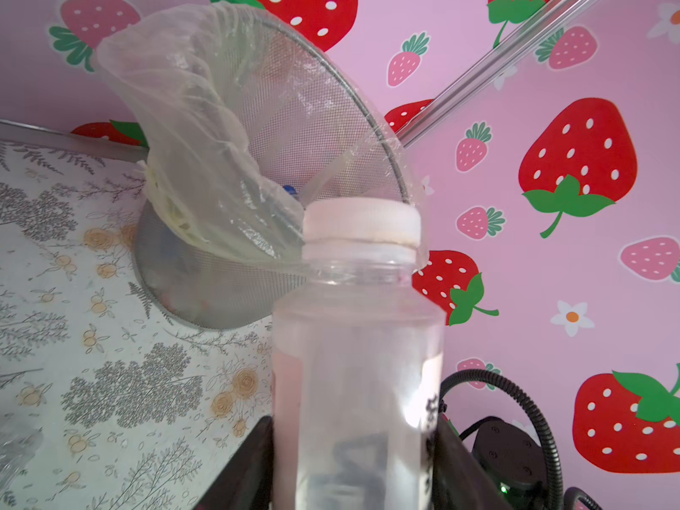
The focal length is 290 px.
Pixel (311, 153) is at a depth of 42.8 cm.
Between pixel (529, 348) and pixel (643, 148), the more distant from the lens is pixel (529, 348).
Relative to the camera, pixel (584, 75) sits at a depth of 48.6 cm.
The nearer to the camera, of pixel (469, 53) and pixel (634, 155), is pixel (634, 155).
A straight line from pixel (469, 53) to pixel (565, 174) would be 27.6 cm long.
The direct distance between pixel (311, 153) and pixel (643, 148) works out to 52.4 cm.
